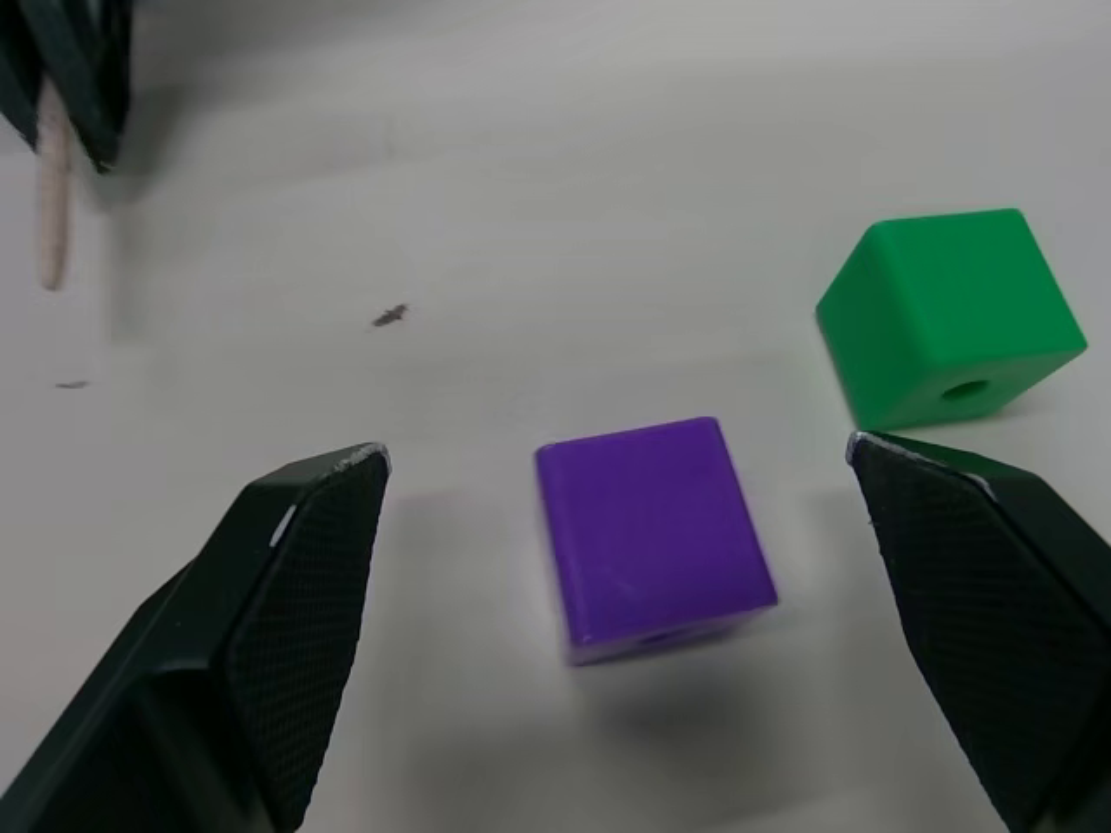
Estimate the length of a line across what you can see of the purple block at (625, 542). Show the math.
Real span ≈ 3.0 cm
Endpoints: (552, 557), (751, 517)
Apparent span = √((751 − 552)² + (557 − 517)²) = 203 px
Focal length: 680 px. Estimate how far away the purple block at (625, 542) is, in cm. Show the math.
Depth = focal length × real span / apparent span = 680 × 3.0 / 203 = 10.0 cm
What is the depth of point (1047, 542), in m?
0.065
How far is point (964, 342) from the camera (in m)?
0.114
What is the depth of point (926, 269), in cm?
12.1
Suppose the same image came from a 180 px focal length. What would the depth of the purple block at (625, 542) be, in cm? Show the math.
Depth = focal length × real span / apparent span = 180 × 3.0 / 203 = 2.7 cm
